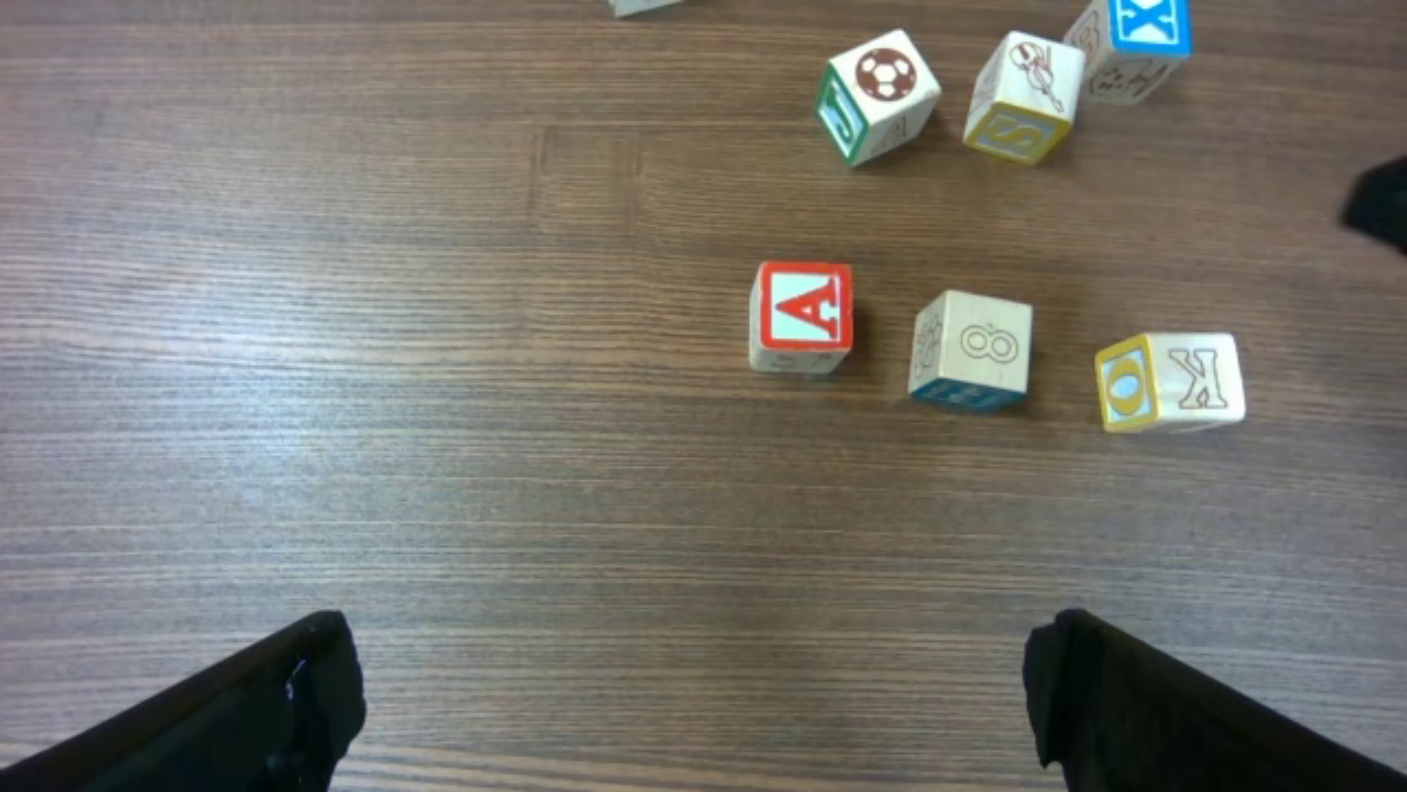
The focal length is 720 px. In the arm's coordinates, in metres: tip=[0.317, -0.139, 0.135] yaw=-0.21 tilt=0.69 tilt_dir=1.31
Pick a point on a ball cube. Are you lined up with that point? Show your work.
Ball cube: pixel (970, 372)
Where the gripper would land, going straight down: (681, 600)
Offset right in the image ≈ 0.090 m
Offset up in the image ≈ 0.072 m
Image right, in the arm's axes = (cos(yaw), sin(yaw)) = (cos(-0.21), sin(-0.21)) = (0.978, -0.208)
Image up, in the arm's axes = (-sin(yaw), cos(yaw)) = (0.208, 0.978)
Move = offset right × image right + offset up × image up = 0.090 × (0.978, -0.208) + 0.072 × (0.208, 0.978) = (0.103, 0.052) m
New position = tip + move = (0.317, -0.139) + (0.103, 0.052) = (0.420, -0.087) m
Distance to move = √(0.103² + 0.052²) = 0.115 m
Lined up (within 0.02 m)? 0.115 ≥ 0.02, so no
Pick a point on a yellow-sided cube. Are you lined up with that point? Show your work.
Yellow-sided cube: pixel (1034, 73)
Where the gripper would land, going straight down: (681, 600)
Offset right in the image ≈ 0.121 m
Offset up in the image ≈ 0.181 m
Image right, in the arm's axes = (cos(yaw), sin(yaw)) = (cos(-0.21), sin(-0.21)) = (0.978, -0.208)
Image up, in the arm's axes = (-sin(yaw), cos(yaw)) = (0.208, 0.978)
Move = offset right × image right + offset up × image up = 0.121 × (0.978, -0.208) + 0.181 × (0.208, 0.978) = (0.156, 0.152) m
New position = tip + move = (0.317, -0.139) + (0.156, 0.152) = (0.473, 0.013) m
Distance to move = √(0.156² + 0.152²) = 0.218 m
Lined up (within 0.02 m)? 0.218 ≥ 0.02, so no
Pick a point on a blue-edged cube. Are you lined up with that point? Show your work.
Blue-edged cube: pixel (1131, 34)
Where the gripper would land, going straight down: (681, 600)
Offset right in the image ≈ 0.158 m
Offset up in the image ≈ 0.199 m
Image right, in the arm's axes = (cos(yaw), sin(yaw)) = (cos(-0.21), sin(-0.21)) = (0.978, -0.208)
Image up, in the arm's axes = (-sin(yaw), cos(yaw)) = (0.208, 0.978)
Move = offset right × image right + offset up × image up = 0.158 × (0.978, -0.208) + 0.199 × (0.208, 0.978) = (0.196, 0.162) m
New position = tip + move = (0.317, -0.139) + (0.196, 0.162) = (0.513, 0.023) m
Distance to move = √(0.196² + 0.162²) = 0.254 m
Lined up (within 0.02 m)? 0.254 ≥ 0.02, so no
